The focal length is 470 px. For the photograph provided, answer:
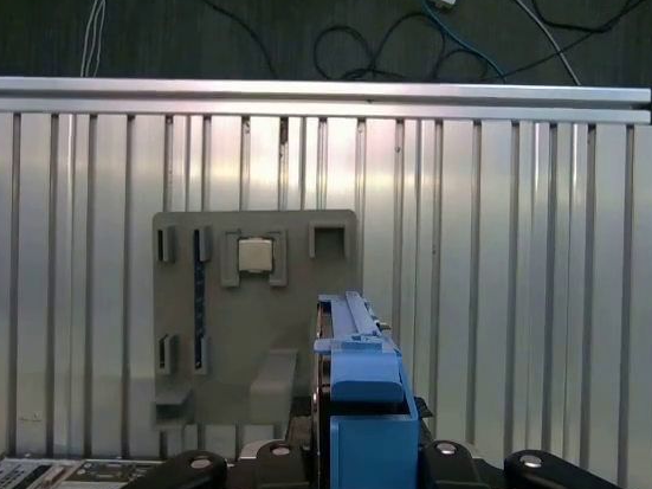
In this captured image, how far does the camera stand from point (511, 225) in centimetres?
48.7

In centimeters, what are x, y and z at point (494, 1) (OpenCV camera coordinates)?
(48.0, -69.3, 131.9)

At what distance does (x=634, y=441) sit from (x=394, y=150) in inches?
15.40

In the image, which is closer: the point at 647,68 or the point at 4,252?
the point at 4,252

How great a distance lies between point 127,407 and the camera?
0.487m

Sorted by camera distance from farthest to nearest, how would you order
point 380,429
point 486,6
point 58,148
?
point 486,6 → point 58,148 → point 380,429

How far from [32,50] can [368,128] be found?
4.305 feet

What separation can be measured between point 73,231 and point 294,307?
0.243 metres

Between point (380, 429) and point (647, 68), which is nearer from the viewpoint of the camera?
point (380, 429)

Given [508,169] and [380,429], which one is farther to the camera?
[508,169]

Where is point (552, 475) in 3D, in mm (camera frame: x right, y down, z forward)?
(52, 53, 107)

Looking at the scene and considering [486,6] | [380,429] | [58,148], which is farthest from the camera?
[486,6]

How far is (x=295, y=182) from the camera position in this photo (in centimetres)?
48.3

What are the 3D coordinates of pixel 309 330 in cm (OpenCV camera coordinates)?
(-1.7, 8.7, 47.7)

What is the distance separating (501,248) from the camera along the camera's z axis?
48.4 cm

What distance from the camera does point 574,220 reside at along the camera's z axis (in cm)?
48.4

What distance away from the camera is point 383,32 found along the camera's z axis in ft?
4.323

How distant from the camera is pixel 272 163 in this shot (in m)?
0.483

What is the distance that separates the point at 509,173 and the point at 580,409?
0.255 metres

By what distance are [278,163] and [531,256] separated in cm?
27.9

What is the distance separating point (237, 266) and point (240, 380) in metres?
0.117

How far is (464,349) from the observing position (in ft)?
1.591

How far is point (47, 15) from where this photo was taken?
1.332m
